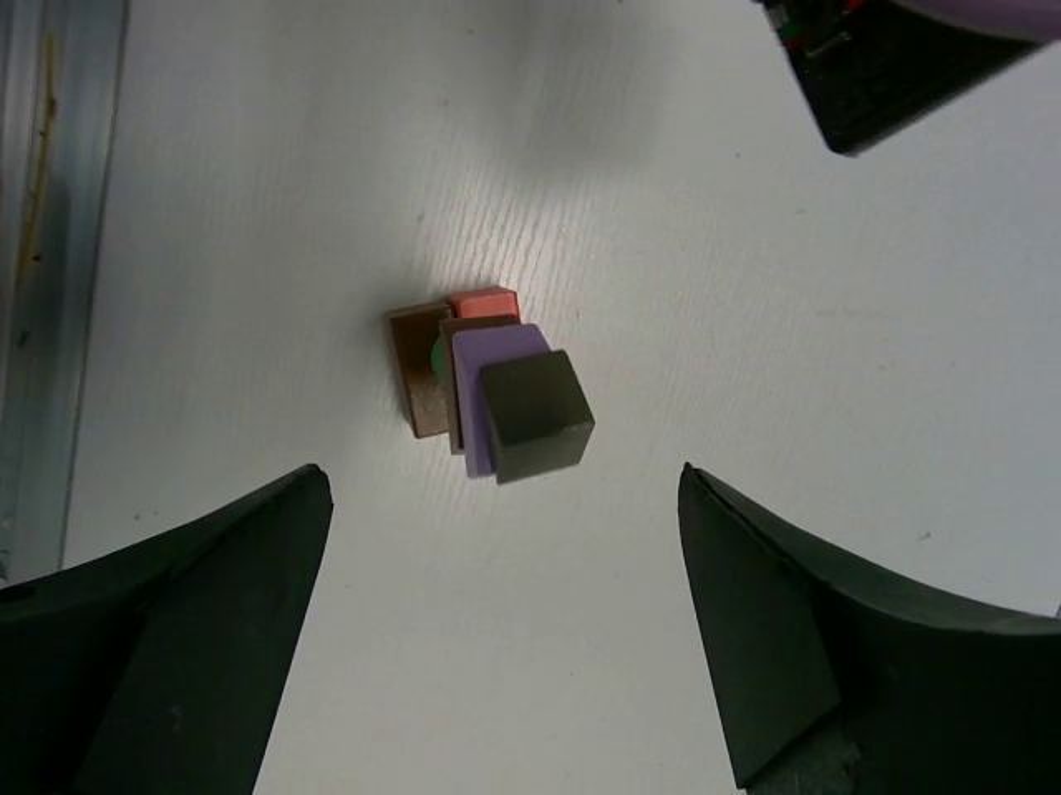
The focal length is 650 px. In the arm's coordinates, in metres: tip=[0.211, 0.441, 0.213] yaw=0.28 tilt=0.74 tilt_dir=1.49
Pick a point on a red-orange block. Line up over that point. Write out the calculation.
Red-orange block: at (488, 302)
Where the gripper would land: (409, 372)
Error right in the image ~ 0.037 m
Error up in the image ~ 0.032 m
Image right, in the arm's axes = (cos(yaw), sin(yaw)) = (cos(0.28), sin(0.28)) = (0.961, 0.276)
Image up, in the arm's axes = (-sin(yaw), cos(yaw)) = (-0.276, 0.961)
Move = error right * image right + error up * image up = 0.037 * (0.961, 0.276) + 0.032 * (-0.276, 0.961) = (0.027, 0.041) m
Target = tip + move = (0.211, 0.441) + (0.027, 0.041) = (0.238, 0.482) m
Length of the move = sqrt(0.027**2 + 0.041**2) = 0.049 m
Lined up to begin with (within 0.02 m)? 0.049 >= 0.02, so no
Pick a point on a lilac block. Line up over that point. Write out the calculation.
Lilac block: at (484, 346)
Where the gripper would land: (409, 372)
Error right in the image ~ 0.013 m
Error up in the image ~ 0.022 m
Image right, in the arm's axes = (cos(yaw), sin(yaw)) = (cos(0.28), sin(0.28)) = (0.961, 0.276)
Image up, in the arm's axes = (-sin(yaw), cos(yaw)) = (-0.276, 0.961)
Move = error right * image right + error up * image up = 0.013 * (0.961, 0.276) + 0.022 * (-0.276, 0.961) = (0.006, 0.025) m
Target = tip + move = (0.211, 0.441) + (0.006, 0.025) = (0.217, 0.466) m
Length of the move = sqrt(0.006**2 + 0.025**2) = 0.026 m
Lined up to begin with (within 0.02 m)? 0.026 >= 0.02, so no
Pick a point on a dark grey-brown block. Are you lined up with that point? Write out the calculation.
Dark grey-brown block: at (539, 413)
Where the gripper would land: (409, 372)
Error right in the image ~ 0.023 m
Error up in the image ~ 0.006 m (measured parallel to the ground, though from here the point appears below the landing spot)
Image right, in the arm's axes = (cos(yaw), sin(yaw)) = (cos(0.28), sin(0.28)) = (0.961, 0.276)
Image up, in the arm's axes = (-sin(yaw), cos(yaw)) = (-0.276, 0.961)
Move = error right * image right + error up * image up = 0.023 * (0.961, 0.276) + 0.006 * (-0.276, 0.961) = (0.020, 0.012) m
Target = tip + move = (0.211, 0.441) + (0.020, 0.012) = (0.231, 0.453) m
Length of the move = sqrt(0.020**2 + 0.012**2) = 0.023 m
Lined up (within 0.02 m)? 0.023 >= 0.02, so no
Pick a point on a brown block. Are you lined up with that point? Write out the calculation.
Brown block: at (415, 323)
Where the gripper would land: (409, 372)
Error right in the image ~ 0.003 m
Error up in the image ~ 0.023 m
Image right, in the arm's axes = (cos(yaw), sin(yaw)) = (cos(0.28), sin(0.28)) = (0.961, 0.276)
Image up, in the arm's axes = (-sin(yaw), cos(yaw)) = (-0.276, 0.961)
Move = error right * image right + error up * image up = 0.003 * (0.961, 0.276) + 0.023 * (-0.276, 0.961) = (-0.003, 0.023) m
Target = tip + move = (0.211, 0.441) + (-0.003, 0.023) = (0.208, 0.464) m
Length of the move = sqrt((-0.003)**2 + 0.023**2) = 0.023 m
Lined up (within 0.02 m)? 0.023 >= 0.02, so no
